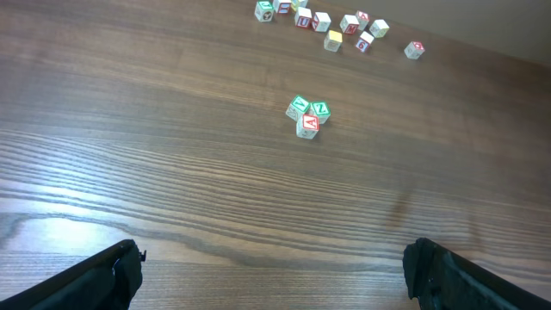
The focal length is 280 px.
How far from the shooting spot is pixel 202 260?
368 millimetres

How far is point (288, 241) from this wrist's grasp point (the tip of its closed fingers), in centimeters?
32.7

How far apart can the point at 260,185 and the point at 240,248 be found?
9.9 centimetres

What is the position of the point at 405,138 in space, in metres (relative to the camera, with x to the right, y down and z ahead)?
(0.266, -0.037, 0.570)

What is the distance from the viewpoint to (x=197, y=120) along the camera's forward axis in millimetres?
462

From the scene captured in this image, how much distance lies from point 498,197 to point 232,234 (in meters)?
0.54

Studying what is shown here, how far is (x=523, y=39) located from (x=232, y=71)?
2.856 ft

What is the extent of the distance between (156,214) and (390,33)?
717 mm

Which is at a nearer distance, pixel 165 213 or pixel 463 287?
pixel 463 287

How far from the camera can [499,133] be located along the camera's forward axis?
66.2cm

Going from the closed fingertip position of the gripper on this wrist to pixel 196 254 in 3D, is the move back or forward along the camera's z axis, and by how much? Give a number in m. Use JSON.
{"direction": "forward", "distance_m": 0.274}

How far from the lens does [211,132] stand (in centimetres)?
45.8

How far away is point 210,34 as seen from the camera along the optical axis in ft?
1.84

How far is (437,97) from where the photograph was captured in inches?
26.06

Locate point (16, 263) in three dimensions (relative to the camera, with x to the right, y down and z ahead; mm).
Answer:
(-295, 123, 315)

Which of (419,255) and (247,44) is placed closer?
(419,255)

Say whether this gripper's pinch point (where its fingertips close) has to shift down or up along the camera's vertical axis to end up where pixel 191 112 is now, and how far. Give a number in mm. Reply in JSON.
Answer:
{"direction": "up", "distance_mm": 107}

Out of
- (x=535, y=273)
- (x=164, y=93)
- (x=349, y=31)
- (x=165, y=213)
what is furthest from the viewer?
(x=349, y=31)

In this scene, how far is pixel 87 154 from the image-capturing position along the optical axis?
39.0cm

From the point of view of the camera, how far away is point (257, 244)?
39.5 cm

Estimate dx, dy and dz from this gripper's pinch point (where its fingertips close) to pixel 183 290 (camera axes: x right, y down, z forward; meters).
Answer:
(-0.114, 0.134, 0.251)

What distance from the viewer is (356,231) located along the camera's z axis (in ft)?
1.46

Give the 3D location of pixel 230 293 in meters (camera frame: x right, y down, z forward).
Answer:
(-0.059, 0.176, 0.358)

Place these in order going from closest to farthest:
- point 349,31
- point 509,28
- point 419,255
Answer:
1. point 419,255
2. point 349,31
3. point 509,28

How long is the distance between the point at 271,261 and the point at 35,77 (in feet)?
1.47

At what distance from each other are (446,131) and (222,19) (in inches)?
21.44

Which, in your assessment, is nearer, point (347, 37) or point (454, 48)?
point (347, 37)
